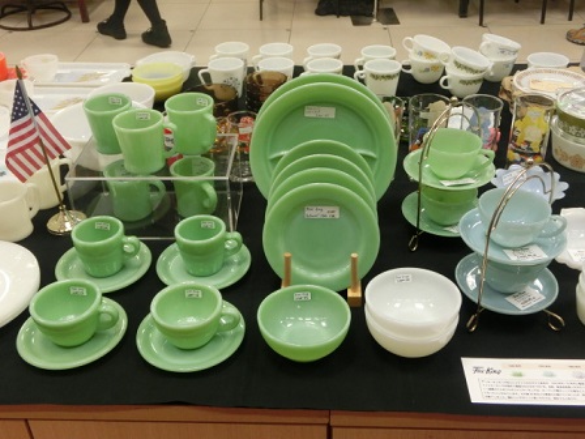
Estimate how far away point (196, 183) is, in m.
1.108
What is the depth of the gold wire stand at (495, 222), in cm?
91.2
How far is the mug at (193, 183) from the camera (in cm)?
114.7
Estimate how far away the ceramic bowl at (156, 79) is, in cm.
161.8
